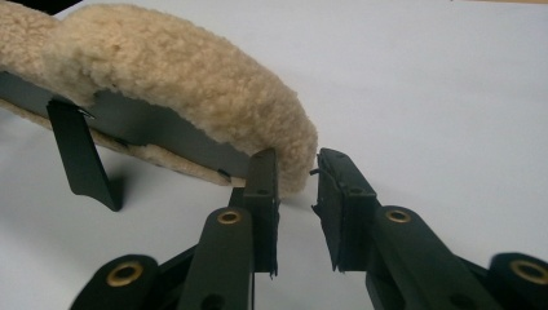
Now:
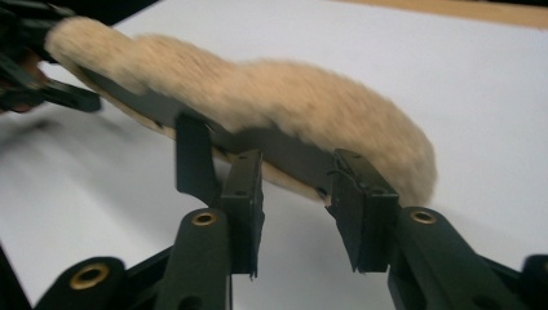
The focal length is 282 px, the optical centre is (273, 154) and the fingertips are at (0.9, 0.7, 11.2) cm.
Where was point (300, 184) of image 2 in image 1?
[203, 168]
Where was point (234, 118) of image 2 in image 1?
[63, 83]
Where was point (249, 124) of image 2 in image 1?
[85, 91]
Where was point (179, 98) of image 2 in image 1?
[8, 71]
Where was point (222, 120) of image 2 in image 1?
[61, 92]
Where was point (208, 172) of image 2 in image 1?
[97, 167]
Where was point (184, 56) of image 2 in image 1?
[4, 17]
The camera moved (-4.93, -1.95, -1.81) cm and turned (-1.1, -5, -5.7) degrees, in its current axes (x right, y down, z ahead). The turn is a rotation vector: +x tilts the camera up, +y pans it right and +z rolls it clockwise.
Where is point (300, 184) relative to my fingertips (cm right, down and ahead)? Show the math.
Match in image 1: (203, 168)
Lens distortion: small
Corrected for the turn = (203, 168) rotated by (1.1, 5, 5.7) degrees = (228, 157)
Disparity in x = 228 - 300 = -72 px
Pixels from centre = 228 - 273 = -45 px
Depth = (focal length * move right - pixels from centre * move ahead) / disparity = (282 * (-4.93) - (-45) * (-1.81)) / (-72) = (-1390.26 - 81.45) / (-72) = -1471.71 / (-72) = 20.4 cm
Right of the camera = (x - centre x) * depth / focal length = (300 - 273) * 20.4 / 282 = 2.0 cm
Down from the camera = (y - centre y) * depth / focal length = (184 - 154) * 20.4 / 282 = 2.2 cm
Offset = (right, down, depth) - fingertips = (2.0, 2.2, 20.4) - (0.9, 0.7, 11.2) = (1.1, 1.5, 9.2) cm
Would the fingertips close on that exact spot? no
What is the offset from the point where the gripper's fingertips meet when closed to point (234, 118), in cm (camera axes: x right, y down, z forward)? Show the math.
Match in image 1: (63, 83)
Lens distortion: small
Corrected for the turn = (63, 83) rotated by (1.1, 5, 5.7) degrees = (106, 63)
Disparity in x = 106 - 234 = -128 px
Pixels from centre = 106 - 273 = -167 px
Depth = (focal length * move right - pixels from centre * move ahead) / disparity = (282 * (-4.93) - (-167) * (-1.81)) / (-128) = (-1390.26 - 302.27) / (-128) = -1692.53 / (-128) = 13.2 cm
Right of the camera = (x - centre x) * depth / focal length = (234 - 273) * 13.2 / 282 = -1.8 cm
Down from the camera = (y - centre y) * depth / focal length = (118 - 154) * 13.2 / 282 = -1.7 cm
Offset = (right, down, depth) - fingertips = (-1.8, -1.7, 13.2) - (0.9, 0.7, 11.2) = (-2.7, -2.4, 2.0) cm
Would the fingertips close on that exact spot? no
